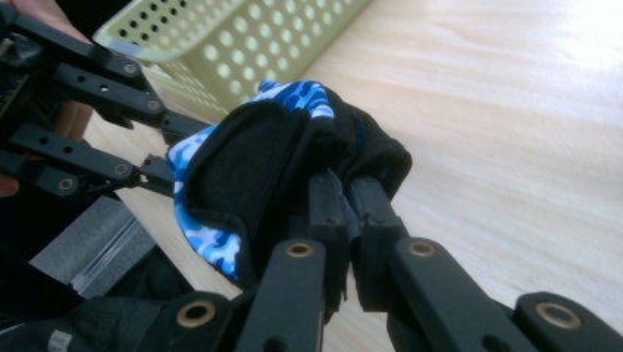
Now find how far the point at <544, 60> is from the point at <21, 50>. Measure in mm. 273
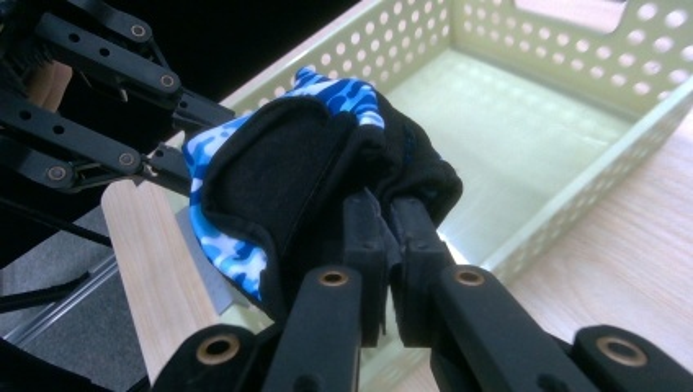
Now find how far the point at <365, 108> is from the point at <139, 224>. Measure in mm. 318
